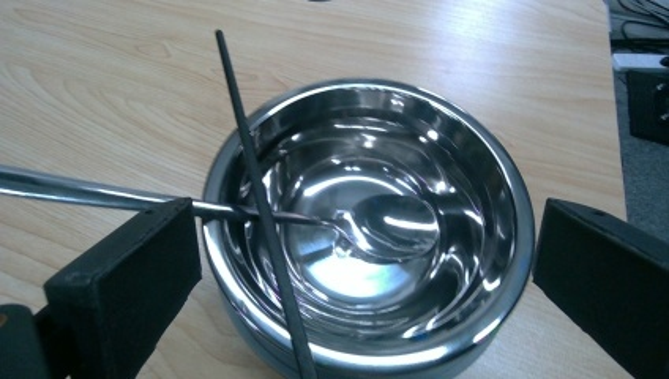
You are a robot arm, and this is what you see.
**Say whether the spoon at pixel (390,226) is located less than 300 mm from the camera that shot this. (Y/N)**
Y.

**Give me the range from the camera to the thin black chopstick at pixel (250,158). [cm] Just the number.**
15.4

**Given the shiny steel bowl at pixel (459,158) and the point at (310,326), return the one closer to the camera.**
point at (310,326)

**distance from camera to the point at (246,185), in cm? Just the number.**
15.8

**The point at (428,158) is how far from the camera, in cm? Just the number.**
18.2

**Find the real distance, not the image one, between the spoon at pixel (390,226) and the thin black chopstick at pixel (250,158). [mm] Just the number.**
75

